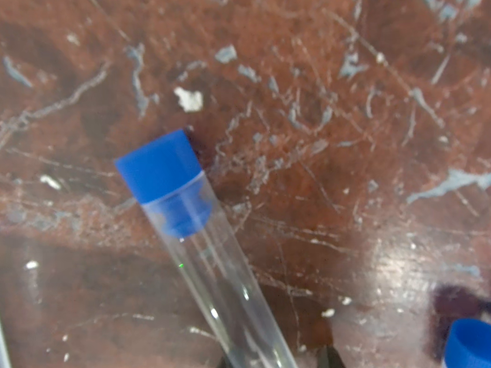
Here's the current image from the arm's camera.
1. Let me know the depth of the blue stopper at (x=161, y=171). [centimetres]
The depth is 7.1 cm.
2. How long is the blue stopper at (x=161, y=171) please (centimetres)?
Roughly 2.3 cm at its longest.
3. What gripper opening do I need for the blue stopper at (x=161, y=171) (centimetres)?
Maybe 1.6 cm.
